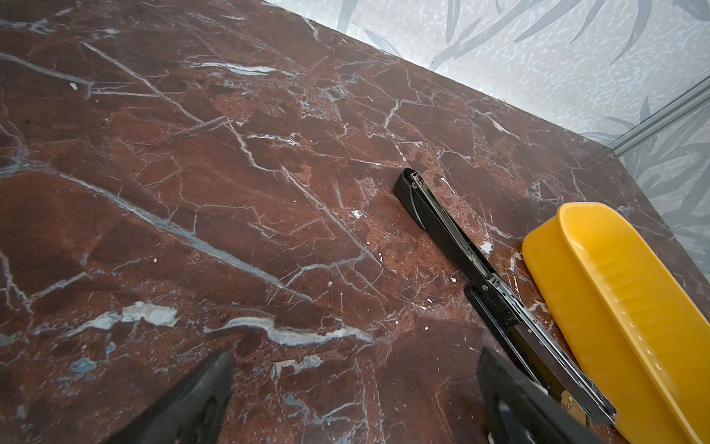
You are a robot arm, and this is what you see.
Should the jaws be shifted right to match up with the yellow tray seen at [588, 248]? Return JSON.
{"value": true}

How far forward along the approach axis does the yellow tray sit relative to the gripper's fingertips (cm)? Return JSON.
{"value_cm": 24.4}

